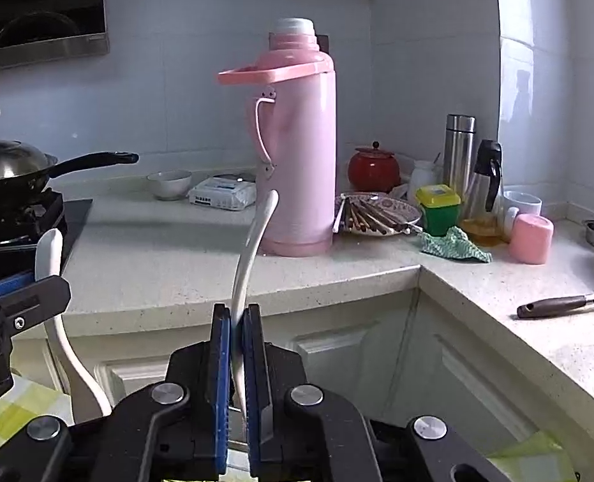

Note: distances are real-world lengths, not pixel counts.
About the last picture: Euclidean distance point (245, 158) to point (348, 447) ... 41.1in
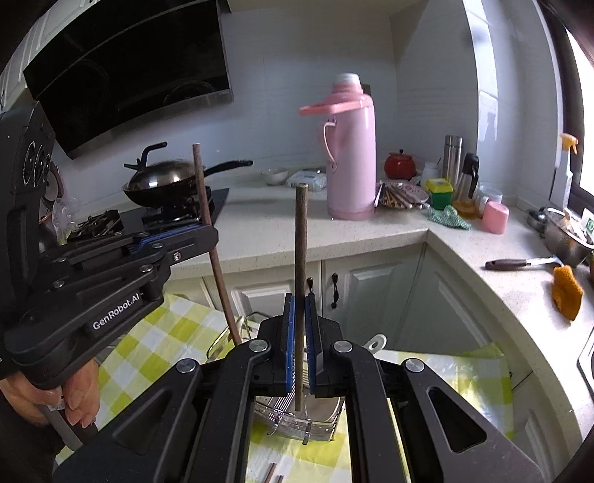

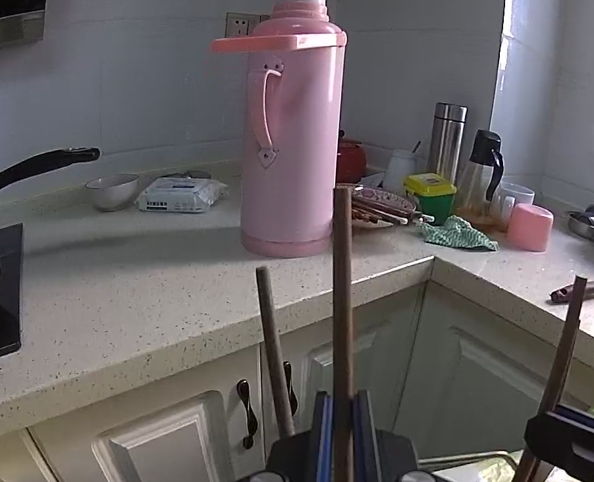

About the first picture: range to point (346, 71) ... 42.2in
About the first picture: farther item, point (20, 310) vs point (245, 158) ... point (245, 158)
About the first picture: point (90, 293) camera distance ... 19.1in
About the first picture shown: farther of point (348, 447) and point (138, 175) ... point (138, 175)
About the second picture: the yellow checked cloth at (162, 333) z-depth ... 16.4in
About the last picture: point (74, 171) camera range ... 31.1in
